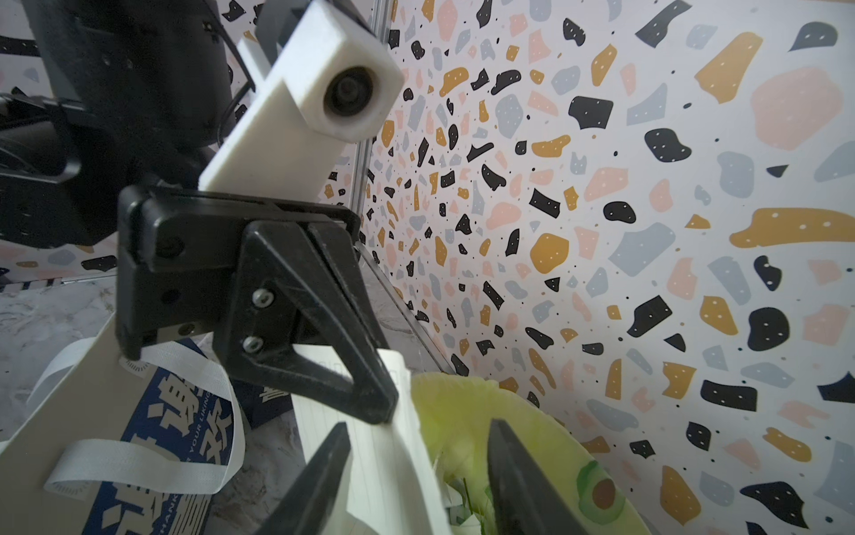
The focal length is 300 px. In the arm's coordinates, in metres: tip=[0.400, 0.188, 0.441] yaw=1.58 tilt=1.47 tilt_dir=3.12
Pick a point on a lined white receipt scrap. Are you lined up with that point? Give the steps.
Lined white receipt scrap: at (393, 493)
Where the gripper would land if it went straight down: (423, 436)
Error right in the image: about -0.004 m
Error up in the image: about -0.007 m
Image right, in the arm's axes = (cos(yaw), sin(yaw)) = (cos(1.58), sin(1.58)) = (-0.009, 1.000)
Image up, in the arm's axes = (-sin(yaw), cos(yaw)) = (-1.000, -0.009)
Move = error right * image right + error up * image up = -0.004 * (-0.009, 1.000) + (-0.007) * (-1.000, -0.009) = (0.007, -0.004) m
Target = tip + move = (0.400, 0.188) + (0.007, -0.004) = (0.407, 0.184) m
Length of the move = sqrt(0.007^2 + (-0.004)^2) = 0.008 m
Lined up (within 0.02 m)? 0.008 < 0.02, so yes
